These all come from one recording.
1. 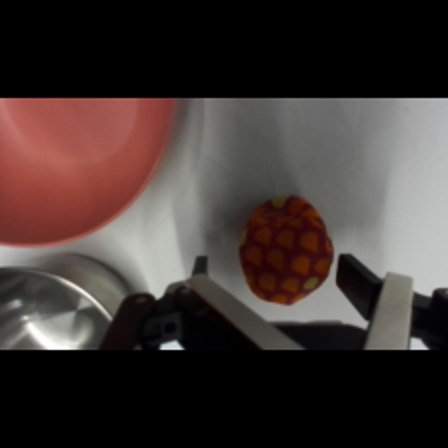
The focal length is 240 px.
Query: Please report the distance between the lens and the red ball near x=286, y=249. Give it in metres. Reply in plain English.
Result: The picture puts the red ball near x=286, y=249 at a depth of 0.132m.
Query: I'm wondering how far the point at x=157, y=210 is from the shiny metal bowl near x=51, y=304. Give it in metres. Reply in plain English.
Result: Measured point to point, the shiny metal bowl near x=51, y=304 and the point at x=157, y=210 are 0.129m apart.
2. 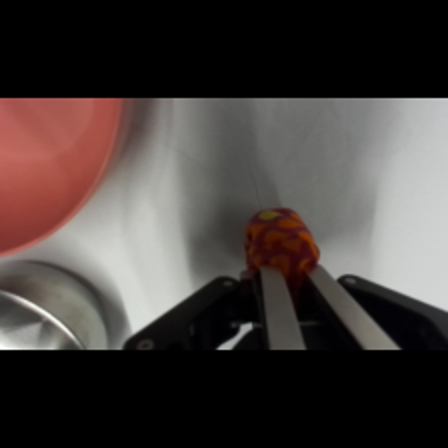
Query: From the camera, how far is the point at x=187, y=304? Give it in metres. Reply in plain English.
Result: From where the picture was taken, the point at x=187, y=304 is about 0.096m away.
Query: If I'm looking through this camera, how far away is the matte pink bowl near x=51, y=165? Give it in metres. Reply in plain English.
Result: Measured from the camera, the matte pink bowl near x=51, y=165 is 0.147m away.
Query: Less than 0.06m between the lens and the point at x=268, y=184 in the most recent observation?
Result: no
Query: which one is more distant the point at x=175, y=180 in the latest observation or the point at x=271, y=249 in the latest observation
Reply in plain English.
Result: Seen from the camera, of the point at x=175, y=180 in the latest observation and the point at x=271, y=249 in the latest observation the further one is the point at x=175, y=180 in the latest observation.
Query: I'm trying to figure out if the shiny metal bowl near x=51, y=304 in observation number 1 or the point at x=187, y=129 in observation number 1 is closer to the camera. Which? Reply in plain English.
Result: Of the shiny metal bowl near x=51, y=304 in observation number 1 and the point at x=187, y=129 in observation number 1, the camera is closer to the point at x=187, y=129 in observation number 1.
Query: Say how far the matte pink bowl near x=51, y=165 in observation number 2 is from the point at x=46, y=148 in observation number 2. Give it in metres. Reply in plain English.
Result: The vector from the matte pink bowl near x=51, y=165 in observation number 2 to the point at x=46, y=148 in observation number 2 has a length of 0.010m.
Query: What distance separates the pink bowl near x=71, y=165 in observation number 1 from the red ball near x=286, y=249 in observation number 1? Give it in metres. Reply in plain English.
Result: Measured in 3D, the distance from the pink bowl near x=71, y=165 in observation number 1 to the red ball near x=286, y=249 in observation number 1 is 0.160m.
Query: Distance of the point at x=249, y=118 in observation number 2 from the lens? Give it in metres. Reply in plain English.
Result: From the lens, the point at x=249, y=118 in observation number 2 is about 0.145m away.
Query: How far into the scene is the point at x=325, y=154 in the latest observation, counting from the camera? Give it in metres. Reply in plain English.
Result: The point at x=325, y=154 in the latest observation lies at roughly 0.152m from the camera.
